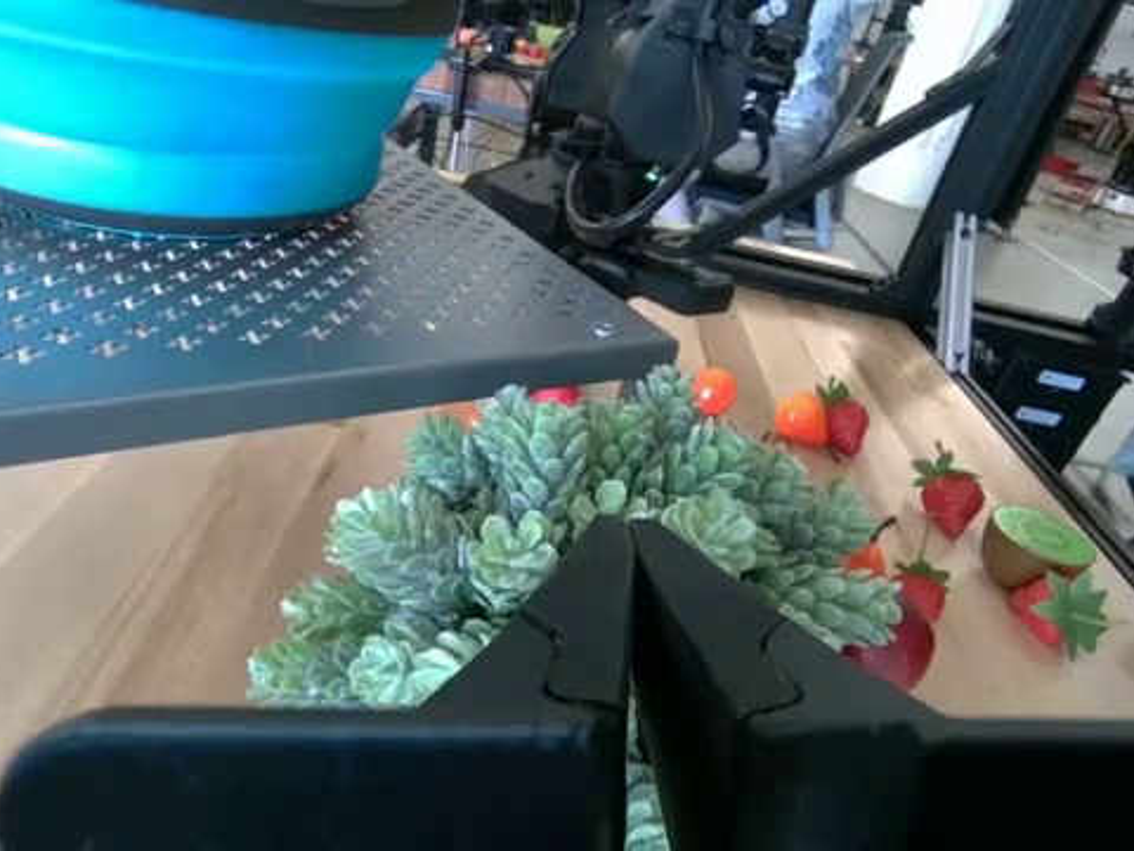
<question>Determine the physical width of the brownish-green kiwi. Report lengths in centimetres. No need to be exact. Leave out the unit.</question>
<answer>6</answer>
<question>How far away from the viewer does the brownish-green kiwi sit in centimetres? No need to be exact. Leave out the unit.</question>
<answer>41</answer>
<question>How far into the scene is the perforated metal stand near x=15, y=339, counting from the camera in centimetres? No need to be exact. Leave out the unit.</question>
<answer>18</answer>
